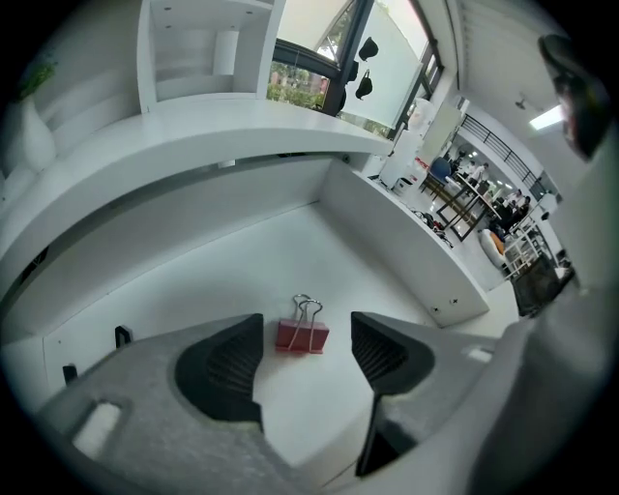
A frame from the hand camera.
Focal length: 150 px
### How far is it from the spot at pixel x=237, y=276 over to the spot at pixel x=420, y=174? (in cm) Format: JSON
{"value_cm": 309.3}

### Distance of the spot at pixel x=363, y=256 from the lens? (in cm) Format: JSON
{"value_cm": 19.7}

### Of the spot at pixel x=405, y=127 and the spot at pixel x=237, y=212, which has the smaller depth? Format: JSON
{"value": "spot at pixel x=237, y=212"}

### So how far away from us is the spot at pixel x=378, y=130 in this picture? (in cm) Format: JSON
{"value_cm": 175.0}

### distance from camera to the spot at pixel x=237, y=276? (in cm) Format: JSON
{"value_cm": 14.0}

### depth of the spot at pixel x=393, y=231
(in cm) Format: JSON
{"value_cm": 17.2}

